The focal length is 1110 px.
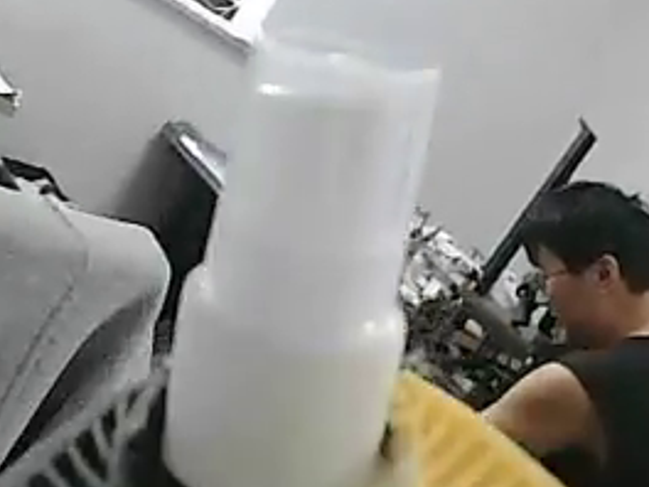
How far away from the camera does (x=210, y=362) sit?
0.115 m

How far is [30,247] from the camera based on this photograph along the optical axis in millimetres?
517

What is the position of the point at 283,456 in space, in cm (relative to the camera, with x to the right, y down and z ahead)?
(-0.4, 2.2, 11.5)

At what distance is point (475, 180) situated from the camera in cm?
359.8

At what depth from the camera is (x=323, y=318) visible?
11.2 centimetres

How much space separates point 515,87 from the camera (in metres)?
3.517

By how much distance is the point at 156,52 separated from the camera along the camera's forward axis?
2946 mm

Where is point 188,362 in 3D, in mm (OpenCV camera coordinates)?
(-14, 12, 117)

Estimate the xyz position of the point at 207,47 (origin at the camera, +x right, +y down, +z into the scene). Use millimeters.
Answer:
(-320, -535, 3005)

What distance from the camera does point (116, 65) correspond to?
291.1cm

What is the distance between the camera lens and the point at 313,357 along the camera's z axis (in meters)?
0.113

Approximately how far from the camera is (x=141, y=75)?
2.951m
